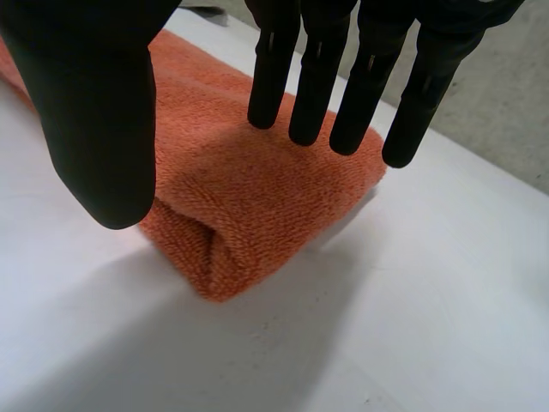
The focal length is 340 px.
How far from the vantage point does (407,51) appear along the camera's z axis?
1.875ft

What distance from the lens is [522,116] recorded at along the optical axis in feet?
1.686

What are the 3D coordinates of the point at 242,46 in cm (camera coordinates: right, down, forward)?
(-4.5, -24.2, 52.2)

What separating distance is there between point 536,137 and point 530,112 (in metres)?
0.039

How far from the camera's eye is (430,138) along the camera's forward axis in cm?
51.6

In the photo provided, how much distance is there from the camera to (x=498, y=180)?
470 millimetres

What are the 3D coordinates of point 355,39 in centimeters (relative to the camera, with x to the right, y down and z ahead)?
(15.3, -29.7, 61.1)

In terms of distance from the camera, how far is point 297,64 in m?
0.566

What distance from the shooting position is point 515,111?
51.7cm

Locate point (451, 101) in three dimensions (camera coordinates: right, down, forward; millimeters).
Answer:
(300, -169, 559)

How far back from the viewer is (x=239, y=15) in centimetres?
72.2

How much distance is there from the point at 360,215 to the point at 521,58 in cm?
45.5

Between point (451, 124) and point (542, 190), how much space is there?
0.171 metres

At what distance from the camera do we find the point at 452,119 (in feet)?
1.858

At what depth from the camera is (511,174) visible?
21.28 inches
